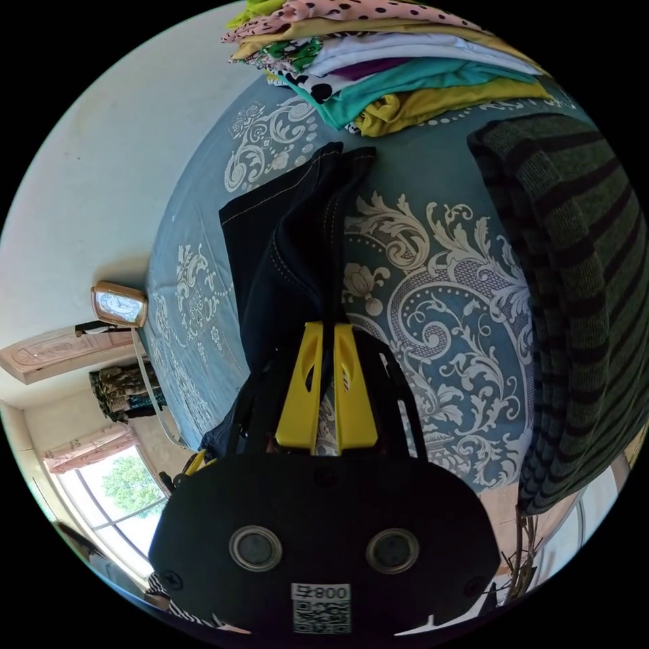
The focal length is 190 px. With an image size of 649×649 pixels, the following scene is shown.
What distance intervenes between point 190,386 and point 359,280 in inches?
27.09

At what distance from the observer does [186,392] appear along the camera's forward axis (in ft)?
2.02

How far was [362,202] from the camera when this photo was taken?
0.579ft

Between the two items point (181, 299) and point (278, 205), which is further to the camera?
point (181, 299)

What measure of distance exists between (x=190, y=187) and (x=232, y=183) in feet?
0.82

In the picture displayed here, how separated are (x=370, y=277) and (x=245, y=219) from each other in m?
0.21

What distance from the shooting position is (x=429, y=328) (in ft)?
0.56

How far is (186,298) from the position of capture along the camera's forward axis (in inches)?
17.79

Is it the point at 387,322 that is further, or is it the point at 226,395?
the point at 226,395

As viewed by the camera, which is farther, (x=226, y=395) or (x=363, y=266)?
(x=226, y=395)

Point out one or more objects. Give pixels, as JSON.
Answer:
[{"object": "dark striped folded garment", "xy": [574, 271]}]

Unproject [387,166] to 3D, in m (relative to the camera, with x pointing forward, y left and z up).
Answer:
(0.152, -0.068, 0.176)

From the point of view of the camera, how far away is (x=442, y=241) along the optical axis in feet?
0.48

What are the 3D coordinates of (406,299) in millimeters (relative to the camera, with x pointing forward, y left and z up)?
(176, -81, 30)

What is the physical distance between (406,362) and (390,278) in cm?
8.8

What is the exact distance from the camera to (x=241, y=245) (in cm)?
26.4

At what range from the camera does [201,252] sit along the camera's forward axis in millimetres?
370

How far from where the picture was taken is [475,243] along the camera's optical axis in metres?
0.13
